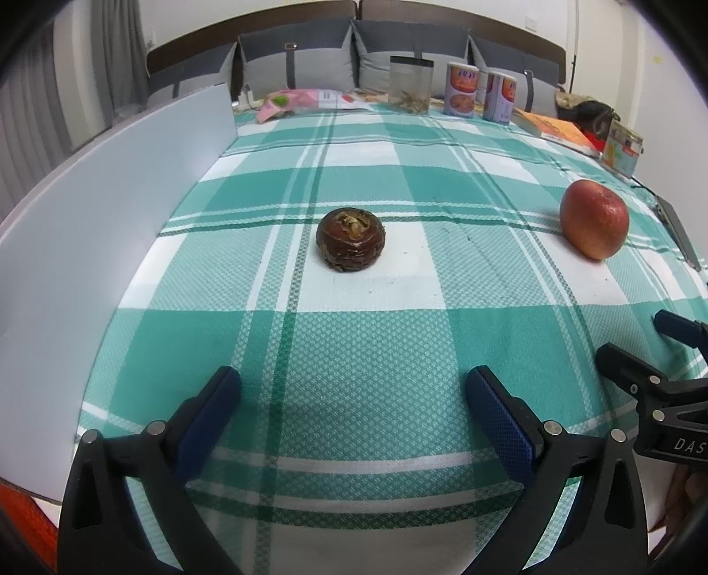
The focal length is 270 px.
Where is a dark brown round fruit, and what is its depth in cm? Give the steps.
Location: (350, 234)
Edges: (316, 239), (384, 239)
Size in pixels = 384 − 316 = 68 px
Actual size ≈ 3.8 cm
Depth = focal length × actual size / size in pixels = 270 × 3.8 / 68 = 15.1 cm
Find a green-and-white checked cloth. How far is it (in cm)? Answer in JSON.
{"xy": [350, 440], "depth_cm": 9.4}
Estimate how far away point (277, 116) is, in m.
0.424
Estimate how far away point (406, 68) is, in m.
0.365
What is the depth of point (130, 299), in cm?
14.5
